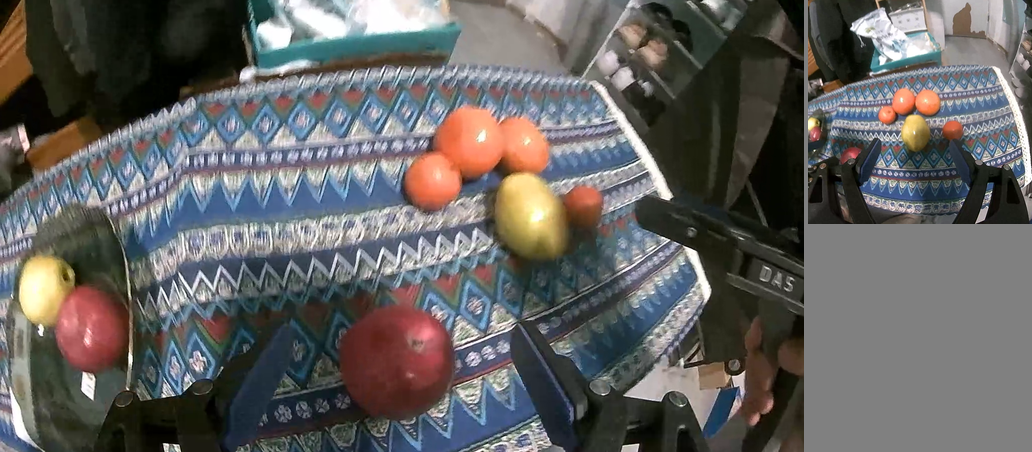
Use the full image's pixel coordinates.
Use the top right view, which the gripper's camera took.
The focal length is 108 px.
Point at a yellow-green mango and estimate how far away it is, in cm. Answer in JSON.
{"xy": [915, 133], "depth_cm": 21.1}
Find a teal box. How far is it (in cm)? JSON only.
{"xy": [905, 60], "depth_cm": 45.1}
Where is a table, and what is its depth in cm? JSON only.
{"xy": [980, 156], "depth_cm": 20.0}
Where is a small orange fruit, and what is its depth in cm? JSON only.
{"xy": [952, 130], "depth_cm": 21.4}
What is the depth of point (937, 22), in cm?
72.3
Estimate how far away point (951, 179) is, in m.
0.187
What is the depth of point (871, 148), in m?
0.091
